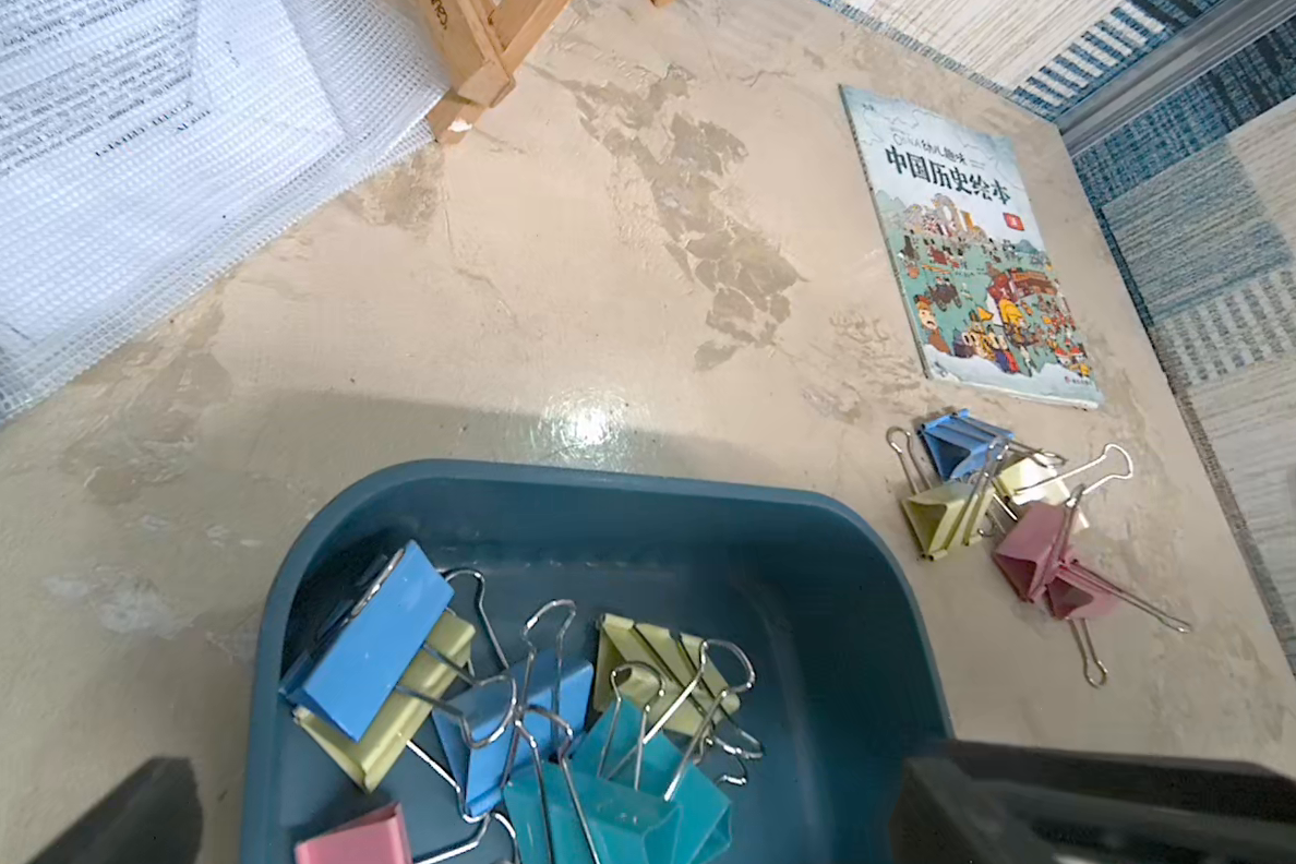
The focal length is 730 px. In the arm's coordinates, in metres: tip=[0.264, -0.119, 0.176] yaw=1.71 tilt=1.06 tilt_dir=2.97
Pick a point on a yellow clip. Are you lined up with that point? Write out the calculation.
Yellow clip: pixel (366, 759)
Going straight down, the gripper lands at: (300, 808)
Error right in the picture ≈ 0.011 m
Error up in the picture ≈ 0.012 m
Picture right, in the arm's axes = (cos(yaw), sin(yaw)) = (cos(1.71), sin(1.71)) = (-0.139, 0.990)
Picture up, in the arm's axes = (-sin(yaw), cos(yaw)) = (-0.990, -0.139)
Move = error right * picture right + error up * picture up = 0.011 * (-0.139, 0.990) + 0.012 * (-0.990, -0.139) = (-0.013, 0.009) m
Goal = tip + move = (0.264, -0.119) + (-0.013, 0.009) = (0.251, -0.110) m
Distance to move = sqrt((-0.013)^2 + 0.009^2) = 0.016 m
Lined up (within 0.02 m)? 0.016 < 0.02, so yes
